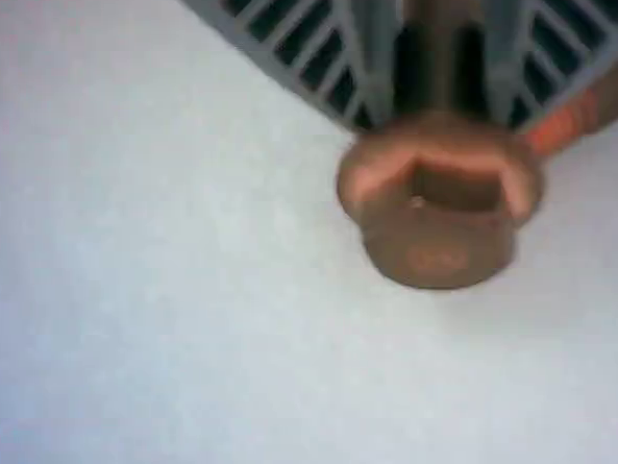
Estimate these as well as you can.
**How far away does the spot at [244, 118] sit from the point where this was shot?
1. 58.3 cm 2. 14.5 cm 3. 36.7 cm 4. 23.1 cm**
2. 14.5 cm

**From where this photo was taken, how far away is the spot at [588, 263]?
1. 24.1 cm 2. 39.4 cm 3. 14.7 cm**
3. 14.7 cm

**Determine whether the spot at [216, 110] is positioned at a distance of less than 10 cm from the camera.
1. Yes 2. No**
2. No

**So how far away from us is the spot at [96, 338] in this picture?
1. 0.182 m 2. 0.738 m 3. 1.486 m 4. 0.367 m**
1. 0.182 m

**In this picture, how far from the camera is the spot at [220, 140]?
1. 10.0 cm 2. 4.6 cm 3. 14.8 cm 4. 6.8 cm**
3. 14.8 cm

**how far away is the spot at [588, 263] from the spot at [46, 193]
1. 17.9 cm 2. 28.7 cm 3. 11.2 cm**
1. 17.9 cm

